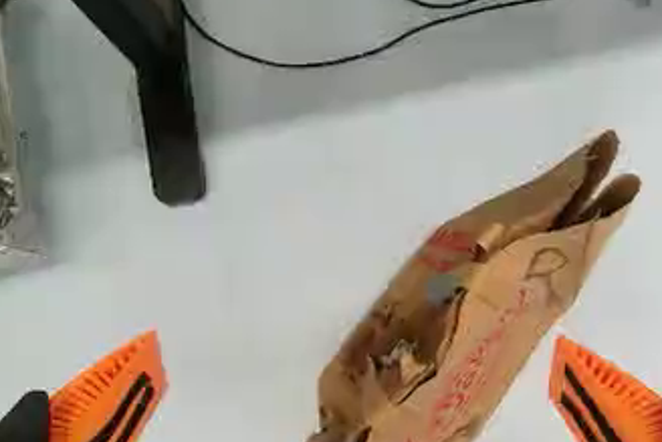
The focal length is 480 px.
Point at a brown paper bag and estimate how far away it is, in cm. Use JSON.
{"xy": [416, 378], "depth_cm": 32.2}
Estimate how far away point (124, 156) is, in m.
0.717
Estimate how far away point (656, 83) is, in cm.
68.5
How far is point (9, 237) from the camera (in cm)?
57.6
